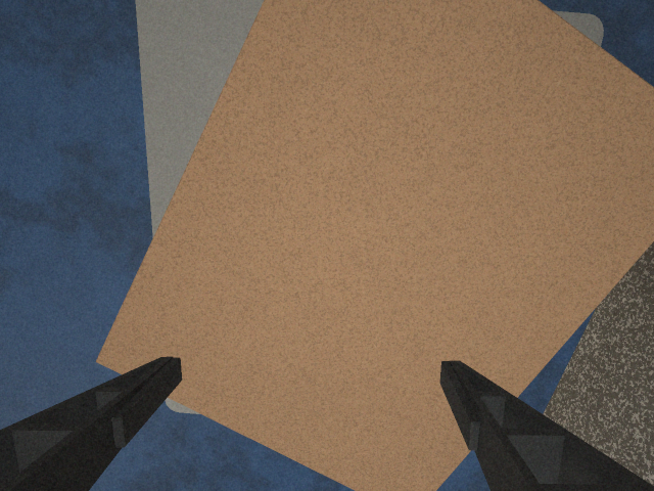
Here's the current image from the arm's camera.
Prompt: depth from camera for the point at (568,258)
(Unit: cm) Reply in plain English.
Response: It's roughly 15.3 cm from the lens.

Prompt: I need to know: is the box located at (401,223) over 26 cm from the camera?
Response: No.

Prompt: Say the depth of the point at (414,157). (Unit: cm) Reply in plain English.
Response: 15.0 cm, roughly.

